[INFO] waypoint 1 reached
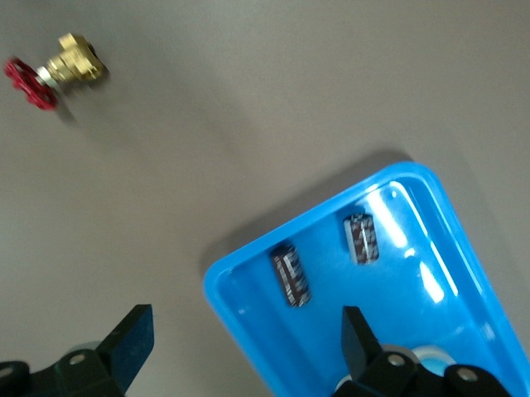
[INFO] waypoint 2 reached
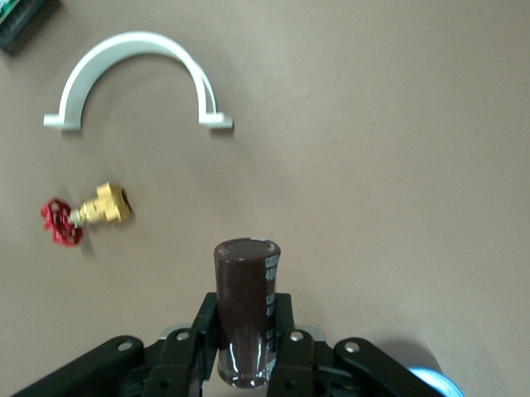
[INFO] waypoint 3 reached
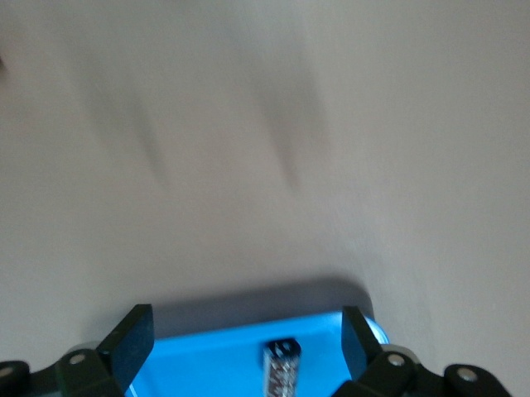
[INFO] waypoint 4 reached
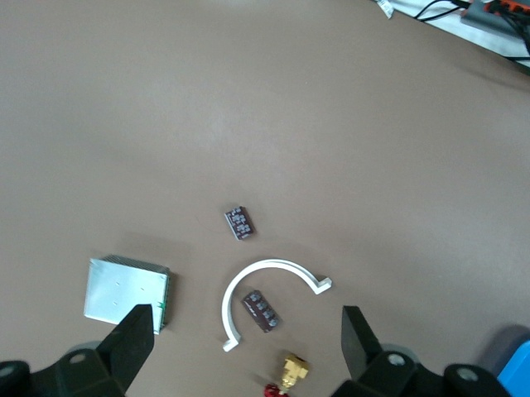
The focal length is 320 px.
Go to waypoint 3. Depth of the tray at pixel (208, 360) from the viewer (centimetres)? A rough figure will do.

Estimated at 29 cm.

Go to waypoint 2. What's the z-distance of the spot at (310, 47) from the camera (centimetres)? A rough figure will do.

That's 31 cm.

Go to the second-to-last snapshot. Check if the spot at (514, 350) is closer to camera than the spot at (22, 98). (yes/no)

no

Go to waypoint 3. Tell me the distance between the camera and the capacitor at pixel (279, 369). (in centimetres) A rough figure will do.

The capacitor at pixel (279, 369) sits about 26 cm away.

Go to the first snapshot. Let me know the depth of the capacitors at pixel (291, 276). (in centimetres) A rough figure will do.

Estimated at 33 cm.

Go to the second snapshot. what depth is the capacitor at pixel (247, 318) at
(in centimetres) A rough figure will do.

14 cm, roughly.

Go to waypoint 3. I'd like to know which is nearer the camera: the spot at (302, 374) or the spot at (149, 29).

The spot at (149, 29).

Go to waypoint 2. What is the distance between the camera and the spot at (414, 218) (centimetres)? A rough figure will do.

I'd estimate 29 cm.

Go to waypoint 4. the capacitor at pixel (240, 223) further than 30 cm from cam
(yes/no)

yes

